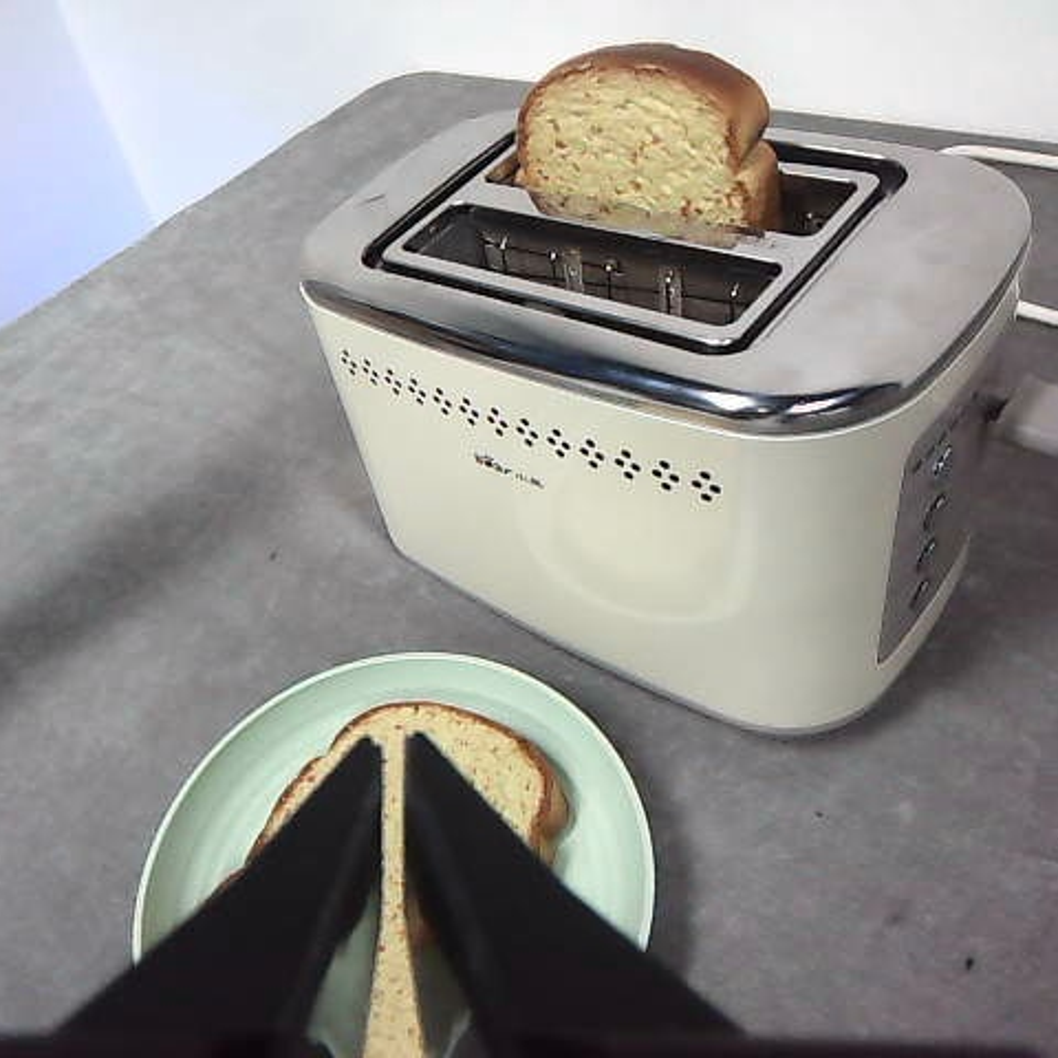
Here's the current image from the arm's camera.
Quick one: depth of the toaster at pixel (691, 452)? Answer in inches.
Roughly 12.0 in
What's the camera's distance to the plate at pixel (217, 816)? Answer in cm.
Roughly 43.8 cm
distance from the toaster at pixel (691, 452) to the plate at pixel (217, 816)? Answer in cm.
Roughly 26.2 cm
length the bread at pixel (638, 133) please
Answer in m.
Roughly 0.097 m
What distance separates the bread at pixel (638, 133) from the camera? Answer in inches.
Roughly 14.4 in
